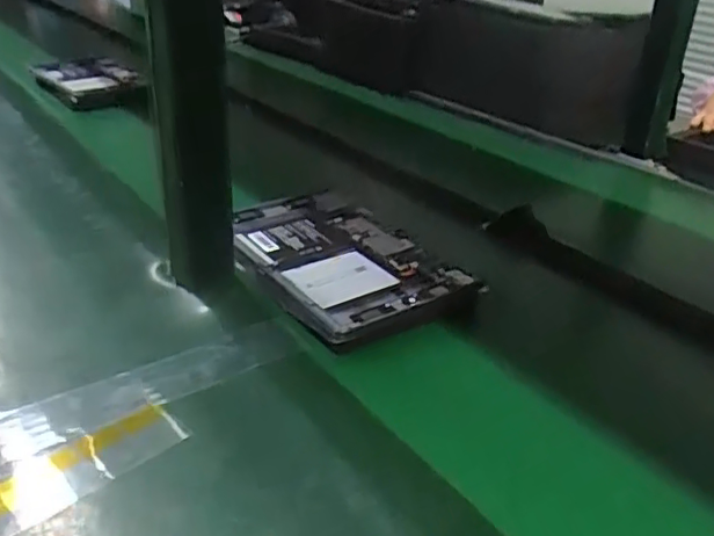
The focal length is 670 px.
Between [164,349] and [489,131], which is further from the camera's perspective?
[489,131]

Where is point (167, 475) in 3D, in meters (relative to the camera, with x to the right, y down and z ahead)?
(-0.120, 0.131, 0.424)

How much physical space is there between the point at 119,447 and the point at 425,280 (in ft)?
0.942

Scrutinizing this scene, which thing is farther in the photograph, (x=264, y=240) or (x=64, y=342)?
(x=264, y=240)

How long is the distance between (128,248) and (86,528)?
35.9 cm

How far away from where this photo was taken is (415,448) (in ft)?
1.540

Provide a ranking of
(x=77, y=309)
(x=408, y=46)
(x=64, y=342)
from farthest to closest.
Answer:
(x=408, y=46) → (x=77, y=309) → (x=64, y=342)

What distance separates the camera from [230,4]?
1685 millimetres

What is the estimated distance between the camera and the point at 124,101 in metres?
1.175

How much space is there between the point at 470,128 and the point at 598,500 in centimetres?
71.9

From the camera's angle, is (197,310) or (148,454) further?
(197,310)

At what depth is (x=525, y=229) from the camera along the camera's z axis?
734mm

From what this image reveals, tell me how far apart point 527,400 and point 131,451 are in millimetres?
284

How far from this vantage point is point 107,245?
70.0 cm

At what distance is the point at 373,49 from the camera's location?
1.330 metres

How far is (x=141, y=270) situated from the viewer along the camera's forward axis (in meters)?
0.658

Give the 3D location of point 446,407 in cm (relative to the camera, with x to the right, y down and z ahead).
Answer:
(6.7, 10.5, 50.2)

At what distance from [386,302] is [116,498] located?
0.843 feet

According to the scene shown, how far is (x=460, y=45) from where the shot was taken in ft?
4.108

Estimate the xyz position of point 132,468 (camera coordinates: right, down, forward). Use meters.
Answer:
(-0.145, 0.130, 0.434)

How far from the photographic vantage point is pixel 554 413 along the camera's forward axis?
487 millimetres

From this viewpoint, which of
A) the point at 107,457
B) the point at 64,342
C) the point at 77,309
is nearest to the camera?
the point at 107,457

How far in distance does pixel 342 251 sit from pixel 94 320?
0.230 metres
